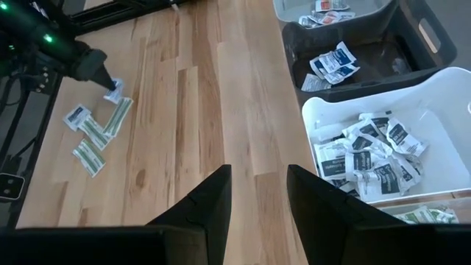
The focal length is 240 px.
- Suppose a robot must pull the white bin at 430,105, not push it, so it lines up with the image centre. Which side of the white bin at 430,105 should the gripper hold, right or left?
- Left.
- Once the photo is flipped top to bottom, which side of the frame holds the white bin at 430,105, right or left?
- Right.
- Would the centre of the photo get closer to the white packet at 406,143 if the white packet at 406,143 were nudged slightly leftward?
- Yes.
